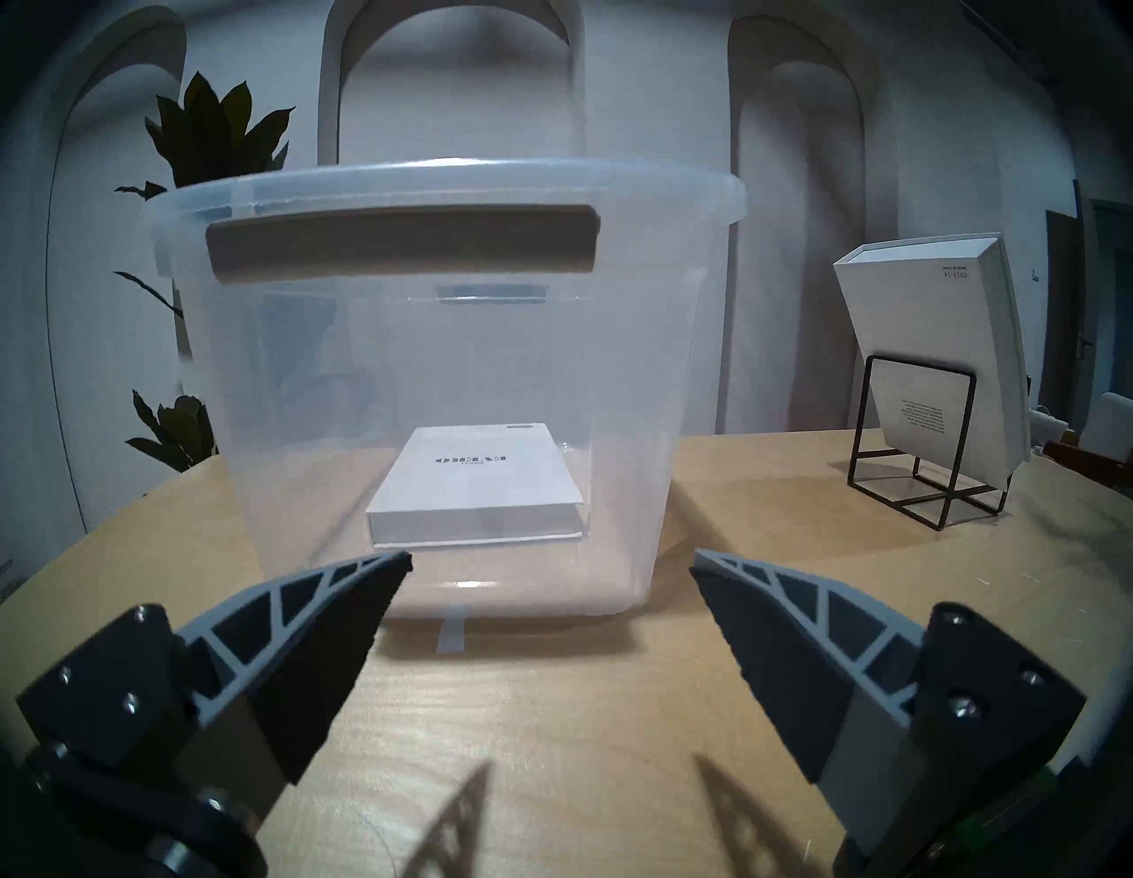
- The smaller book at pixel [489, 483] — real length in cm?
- 10 cm
